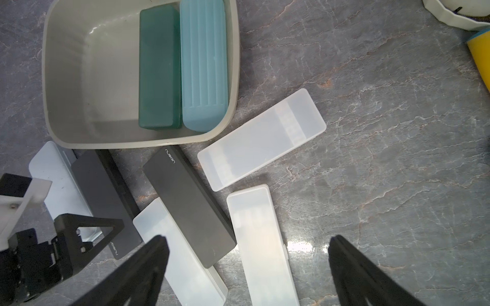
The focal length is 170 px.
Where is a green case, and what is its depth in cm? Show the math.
Pixel: (160, 82)
Opposite edges: (139, 66), (180, 66)
Size in pixels = 180 - 139 = 41 px
Actual size: about 7.2 cm
Distance from the camera = focal length * actual size / size in pixels = 170 * 7.2 / 41 = 29.9 cm
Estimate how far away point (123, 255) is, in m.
0.302
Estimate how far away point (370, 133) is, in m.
0.253
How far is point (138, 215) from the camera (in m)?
0.299
